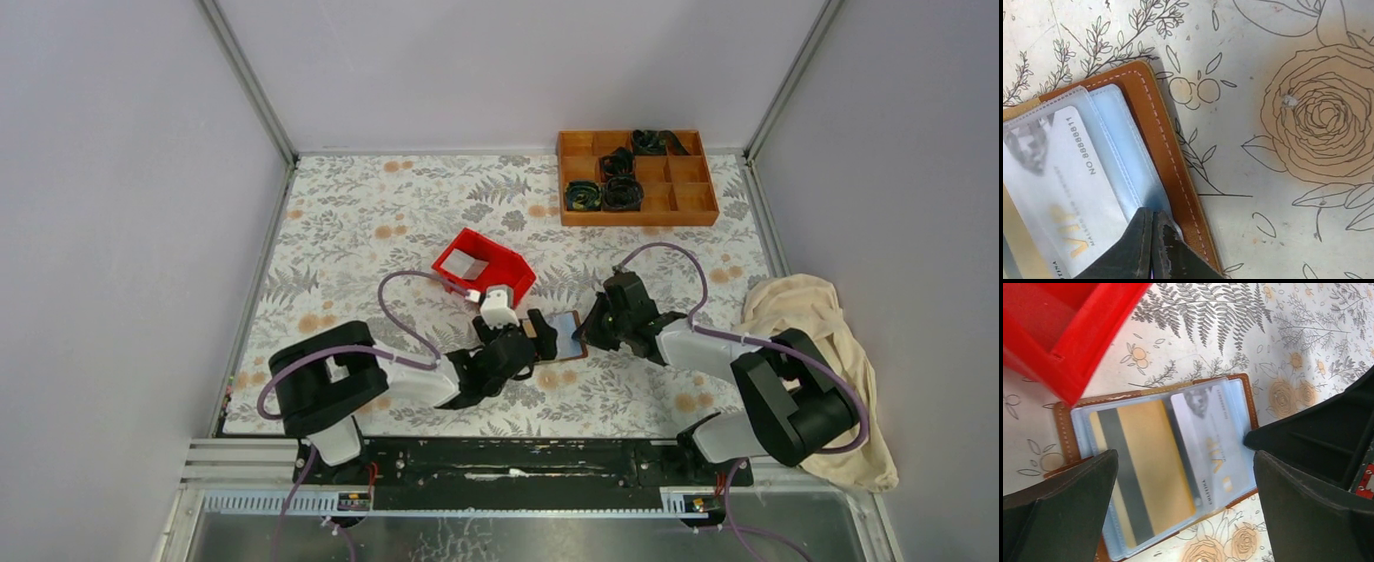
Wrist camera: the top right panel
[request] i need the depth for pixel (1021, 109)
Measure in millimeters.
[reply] It's about 161 mm away.
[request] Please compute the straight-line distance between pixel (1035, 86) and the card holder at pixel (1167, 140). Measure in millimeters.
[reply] 71 mm
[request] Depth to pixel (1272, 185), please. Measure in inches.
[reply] Maybe 5.0 in.
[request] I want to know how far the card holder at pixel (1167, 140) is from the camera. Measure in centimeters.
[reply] Looks like 13.6 cm.
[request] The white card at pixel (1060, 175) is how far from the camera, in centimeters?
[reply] Estimated at 15.3 cm.
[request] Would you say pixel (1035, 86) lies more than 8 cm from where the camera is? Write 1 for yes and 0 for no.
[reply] 1
